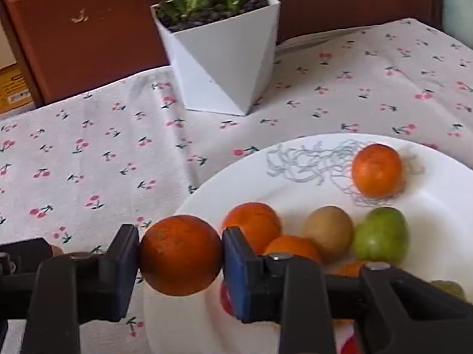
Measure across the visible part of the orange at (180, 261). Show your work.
Actual size: about 2.5 cm
Opposite edges: (180, 214), (180, 295)
Apparent size = 295 - 214 = 81 px
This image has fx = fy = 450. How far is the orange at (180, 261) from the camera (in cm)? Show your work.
Distance = focal length * actual size / apparent size = 450 * 2.5 / 81 = 13.9 cm
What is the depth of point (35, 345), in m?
0.06
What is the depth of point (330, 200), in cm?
24.9
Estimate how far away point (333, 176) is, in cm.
25.9
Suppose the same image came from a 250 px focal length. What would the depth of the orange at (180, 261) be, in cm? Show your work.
Distance = focal length * actual size / apparent size = 250 * 2.5 / 81 = 7.7 cm
